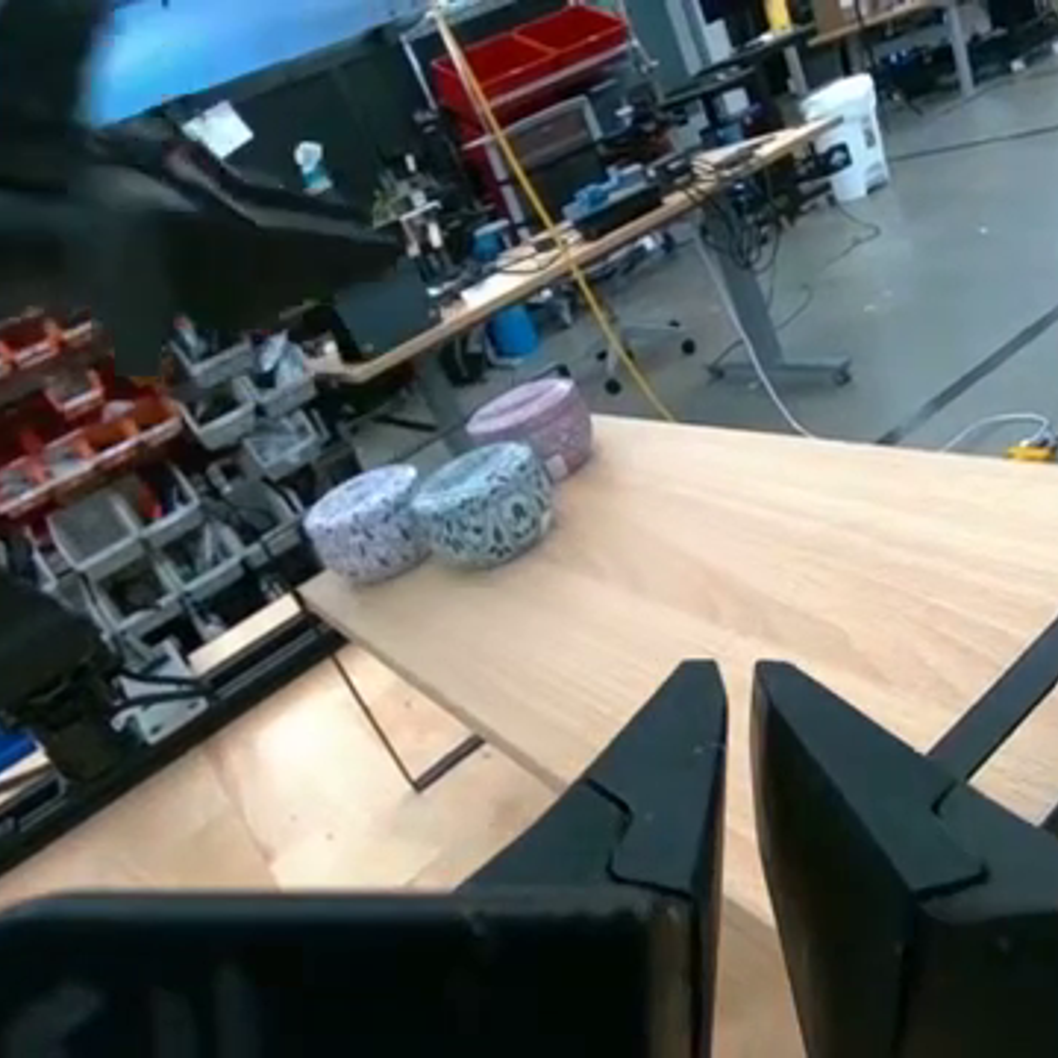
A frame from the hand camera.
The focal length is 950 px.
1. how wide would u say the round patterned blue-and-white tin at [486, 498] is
6.1 centimetres.
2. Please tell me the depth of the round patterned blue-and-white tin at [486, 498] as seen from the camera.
41.6 centimetres.
